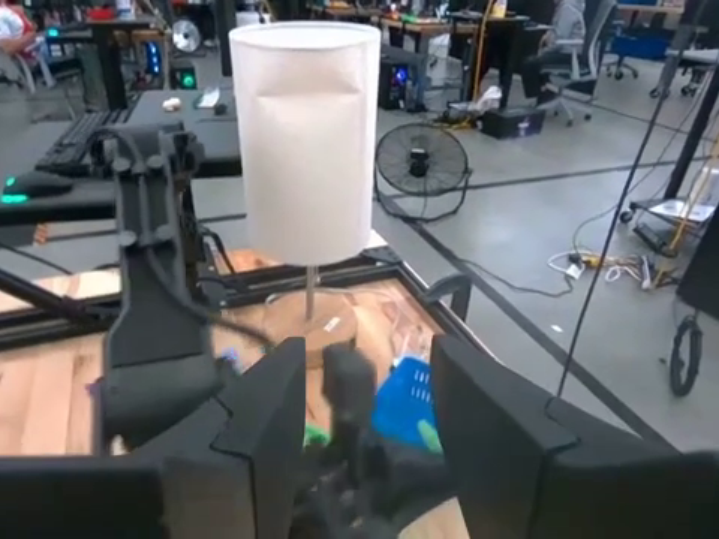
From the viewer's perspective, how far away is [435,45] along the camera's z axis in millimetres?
5222

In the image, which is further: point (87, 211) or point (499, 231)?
point (499, 231)

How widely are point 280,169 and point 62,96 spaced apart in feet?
16.529

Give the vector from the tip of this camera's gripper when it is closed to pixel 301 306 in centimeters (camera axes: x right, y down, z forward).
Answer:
(-9.1, 3.6, 61.6)

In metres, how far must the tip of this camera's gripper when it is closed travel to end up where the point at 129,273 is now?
0.246

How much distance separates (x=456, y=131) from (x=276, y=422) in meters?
4.893

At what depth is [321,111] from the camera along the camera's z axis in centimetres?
47.7

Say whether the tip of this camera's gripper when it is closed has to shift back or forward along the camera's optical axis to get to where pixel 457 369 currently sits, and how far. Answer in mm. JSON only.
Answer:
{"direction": "back", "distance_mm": 20}

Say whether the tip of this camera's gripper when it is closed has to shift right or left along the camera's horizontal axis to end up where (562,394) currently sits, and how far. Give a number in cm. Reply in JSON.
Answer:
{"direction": "right", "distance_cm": 74.0}

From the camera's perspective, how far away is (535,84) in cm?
489.3

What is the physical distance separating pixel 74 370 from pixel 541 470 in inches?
27.65

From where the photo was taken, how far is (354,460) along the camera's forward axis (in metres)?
0.288

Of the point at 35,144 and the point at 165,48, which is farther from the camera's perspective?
the point at 165,48

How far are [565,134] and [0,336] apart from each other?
4911mm

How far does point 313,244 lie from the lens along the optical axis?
558mm

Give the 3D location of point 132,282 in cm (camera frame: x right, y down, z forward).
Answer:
(-14.5, 0.8, 29.9)

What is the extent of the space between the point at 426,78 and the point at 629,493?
5.358 metres

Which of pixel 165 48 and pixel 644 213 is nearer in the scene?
pixel 644 213

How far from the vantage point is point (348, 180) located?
0.528m

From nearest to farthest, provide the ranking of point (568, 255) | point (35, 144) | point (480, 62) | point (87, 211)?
point (87, 211)
point (35, 144)
point (568, 255)
point (480, 62)

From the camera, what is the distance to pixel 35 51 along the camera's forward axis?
13.230ft

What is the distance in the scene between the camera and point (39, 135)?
117.5cm

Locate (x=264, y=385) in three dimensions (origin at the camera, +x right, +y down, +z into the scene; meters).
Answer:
(-0.015, 0.018, 0.076)

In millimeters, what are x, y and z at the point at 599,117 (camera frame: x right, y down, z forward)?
(2504, -1589, 5226)

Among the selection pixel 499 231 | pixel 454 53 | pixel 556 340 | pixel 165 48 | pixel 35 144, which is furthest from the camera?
pixel 454 53

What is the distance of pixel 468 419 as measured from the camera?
0.086 meters

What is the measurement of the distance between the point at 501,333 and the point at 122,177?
6.476 feet
